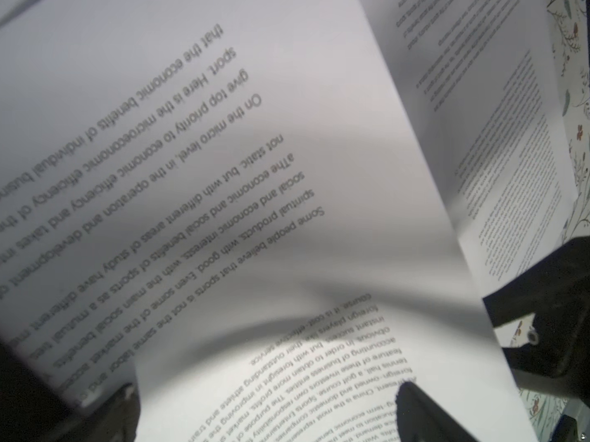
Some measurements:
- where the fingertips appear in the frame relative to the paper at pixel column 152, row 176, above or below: below
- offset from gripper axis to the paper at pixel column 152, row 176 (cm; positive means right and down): [-3.7, -6.4]
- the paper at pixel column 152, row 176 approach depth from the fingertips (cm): 3.0
